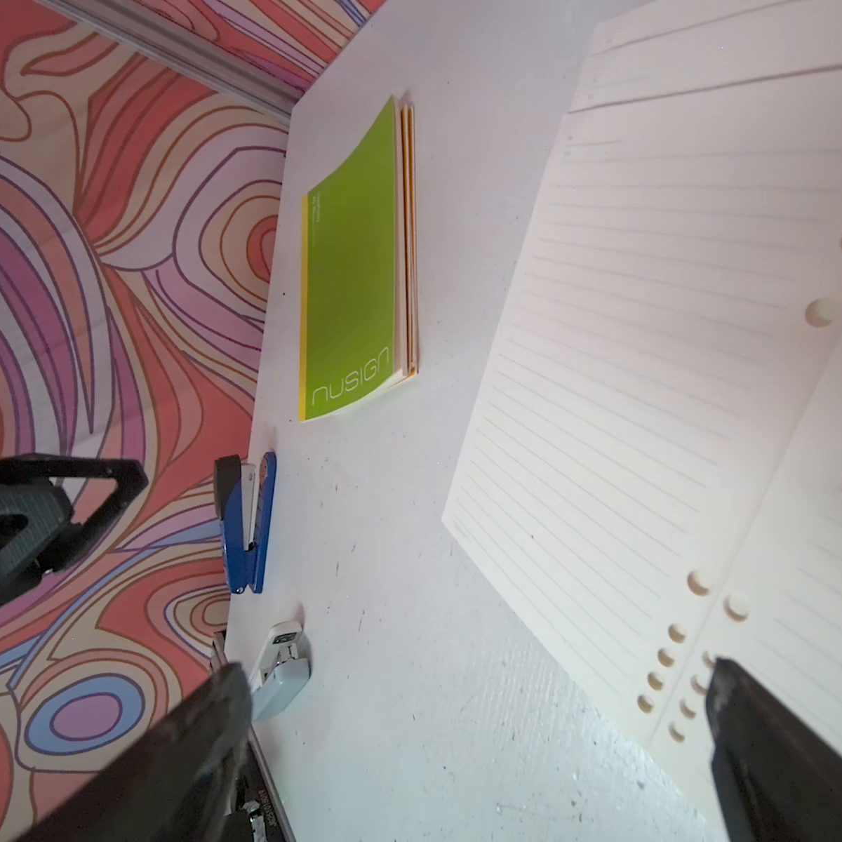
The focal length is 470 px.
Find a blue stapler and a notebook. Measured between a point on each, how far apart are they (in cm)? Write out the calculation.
Blue stapler: at (244, 483), depth ≈ 53.3 cm
Notebook: at (361, 311), depth ≈ 36.4 cm
Offset across the image ≈ 22.8 cm
Depth offset = 53.3 − 36.4 = 16.9 cm
Straight-line distance = √(offset across the image² + depth offset²) = √(22.8² + 16.9²) = 28.4 cm
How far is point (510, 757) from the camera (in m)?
0.228
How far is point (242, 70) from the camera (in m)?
0.631
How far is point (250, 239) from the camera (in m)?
0.674
